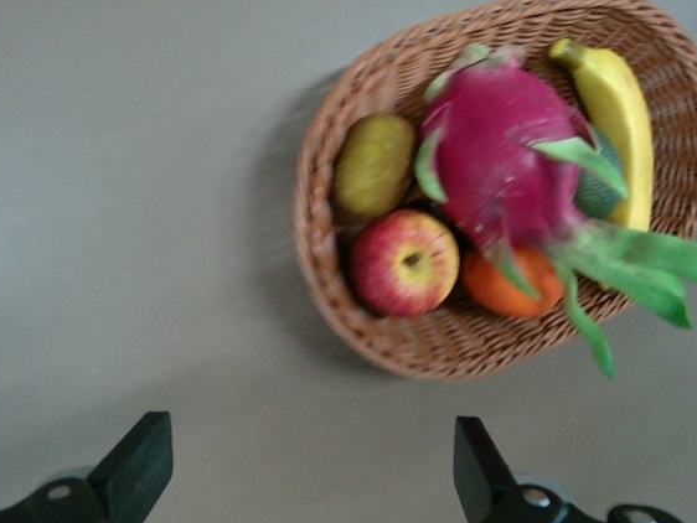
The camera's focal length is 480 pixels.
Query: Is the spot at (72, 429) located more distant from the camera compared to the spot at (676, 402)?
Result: no
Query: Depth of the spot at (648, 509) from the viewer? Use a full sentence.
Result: The spot at (648, 509) appears at a camera distance of 9.9 cm.
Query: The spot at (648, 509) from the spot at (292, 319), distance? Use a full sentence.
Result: As the crow flies, the spot at (648, 509) to the spot at (292, 319) is 28.4 cm.
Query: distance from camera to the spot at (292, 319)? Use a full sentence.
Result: Looking through the camera, the spot at (292, 319) is about 36.2 cm away.
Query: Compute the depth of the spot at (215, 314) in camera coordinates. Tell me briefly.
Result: The camera depth at the spot at (215, 314) is 34.5 cm.
